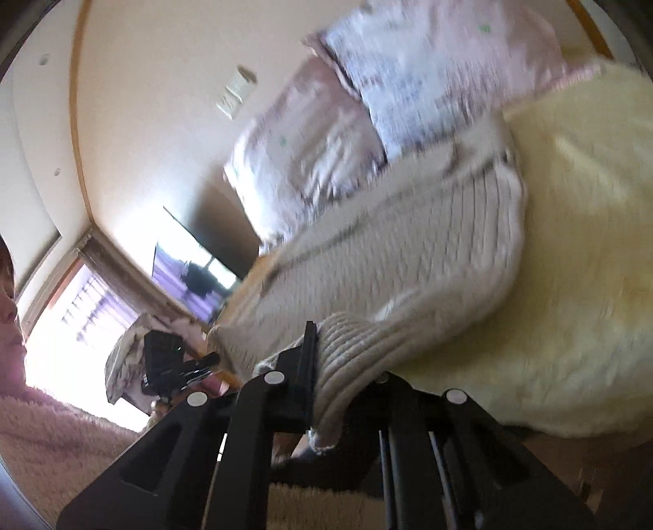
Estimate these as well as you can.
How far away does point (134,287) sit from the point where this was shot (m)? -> 2.852 m
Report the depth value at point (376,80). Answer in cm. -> 38.3 cm
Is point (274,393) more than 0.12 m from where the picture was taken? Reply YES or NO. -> NO
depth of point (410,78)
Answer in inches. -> 13.0 in
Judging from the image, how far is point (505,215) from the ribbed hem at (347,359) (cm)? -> 17.1 cm
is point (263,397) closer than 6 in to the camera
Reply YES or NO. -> YES
